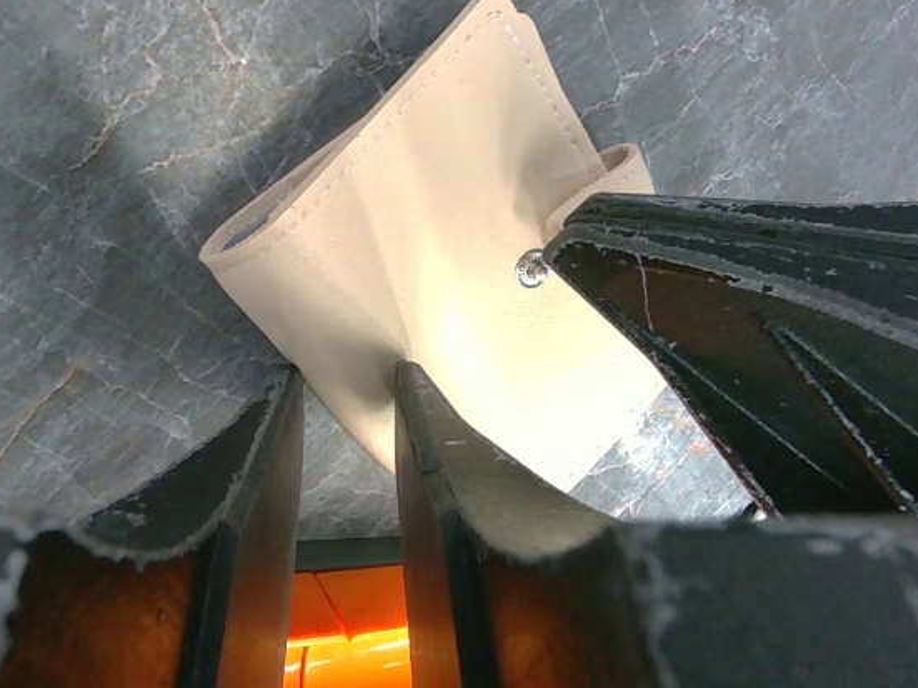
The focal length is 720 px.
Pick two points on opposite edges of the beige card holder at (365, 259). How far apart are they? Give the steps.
Actual span ≈ 8.6 cm
Edge pixels: (334, 411), (630, 146)
Apparent span = √((630 − 334)² + (411 − 146)²) = 397 px
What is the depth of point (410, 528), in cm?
10.5
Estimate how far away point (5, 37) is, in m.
0.111
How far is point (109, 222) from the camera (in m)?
0.126
